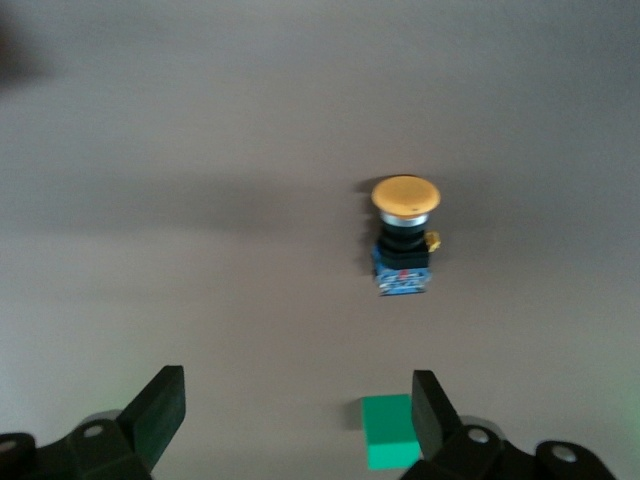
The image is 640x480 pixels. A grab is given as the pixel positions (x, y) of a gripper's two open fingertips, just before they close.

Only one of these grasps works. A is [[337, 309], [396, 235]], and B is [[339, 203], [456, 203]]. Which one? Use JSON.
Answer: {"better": "B", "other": "finger_hits_object"}

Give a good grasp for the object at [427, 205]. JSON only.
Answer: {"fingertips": [[353, 239], [457, 227]]}

